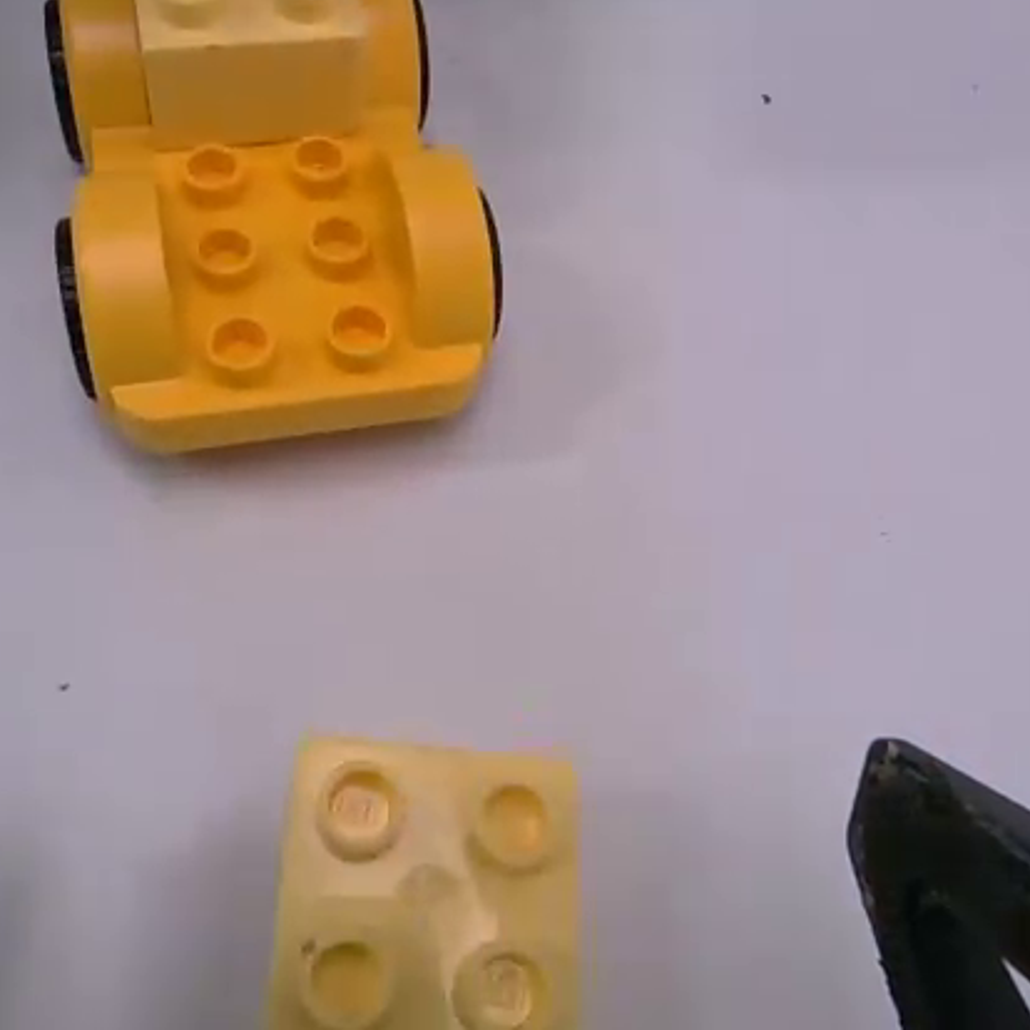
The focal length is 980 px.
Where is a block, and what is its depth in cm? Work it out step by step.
Location: (429, 886)
Opposite edges: (279, 884), (578, 884)
Span in pixels = 578 - 279 = 299 px
Actual span ≈ 3.1 cm
Depth = focal length * actual span / span in pixels = 980 * 3.1 / 299 = 10.2 cm
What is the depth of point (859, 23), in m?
0.216
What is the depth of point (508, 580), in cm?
14.2
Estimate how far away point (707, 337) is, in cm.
16.8
